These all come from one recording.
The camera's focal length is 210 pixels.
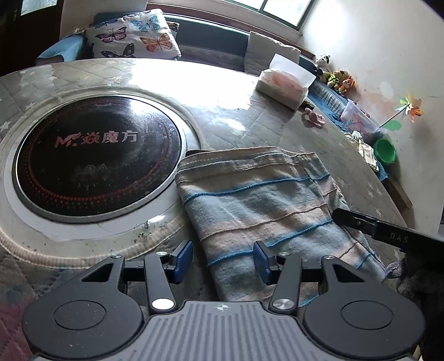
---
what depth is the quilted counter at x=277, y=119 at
approx. 39.8cm
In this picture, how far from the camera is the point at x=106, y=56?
approx. 92.9cm
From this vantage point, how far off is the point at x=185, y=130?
approx. 27.7cm
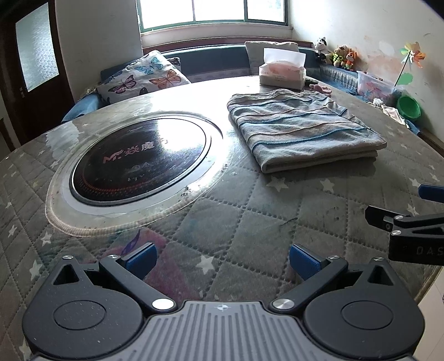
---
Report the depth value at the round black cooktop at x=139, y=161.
approx. 27.4cm
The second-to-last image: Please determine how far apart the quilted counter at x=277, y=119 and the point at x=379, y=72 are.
approx. 205.3cm
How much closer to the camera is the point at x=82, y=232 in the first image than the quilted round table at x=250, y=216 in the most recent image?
4.6cm
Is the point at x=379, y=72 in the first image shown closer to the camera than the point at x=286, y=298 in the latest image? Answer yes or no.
no
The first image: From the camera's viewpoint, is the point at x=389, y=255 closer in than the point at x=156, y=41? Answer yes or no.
yes
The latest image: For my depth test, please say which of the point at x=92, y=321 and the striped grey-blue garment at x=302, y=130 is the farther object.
the striped grey-blue garment at x=302, y=130
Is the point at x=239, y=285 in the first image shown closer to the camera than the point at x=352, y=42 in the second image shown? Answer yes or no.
yes
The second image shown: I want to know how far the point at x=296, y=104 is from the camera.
approx. 32.8cm
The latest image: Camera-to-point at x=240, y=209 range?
approx. 19.7cm
